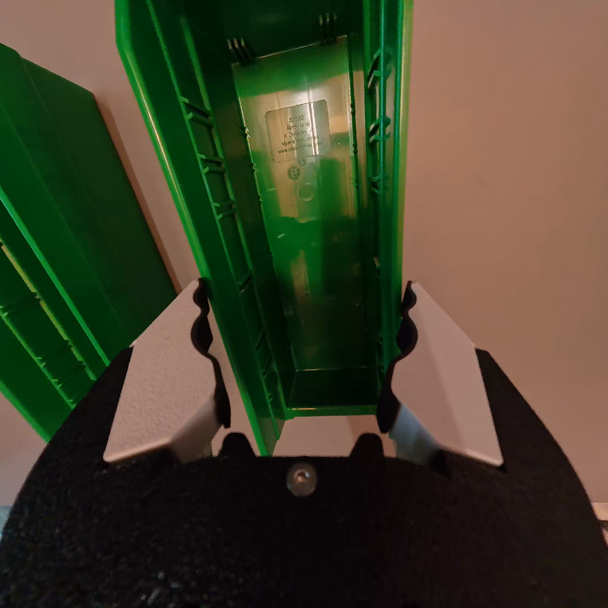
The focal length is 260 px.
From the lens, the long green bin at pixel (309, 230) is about 0.199 metres away.
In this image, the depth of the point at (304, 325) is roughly 0.238 metres.
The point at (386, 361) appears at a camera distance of 0.161 metres.
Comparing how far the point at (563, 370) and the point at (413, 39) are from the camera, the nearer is the point at (413, 39).
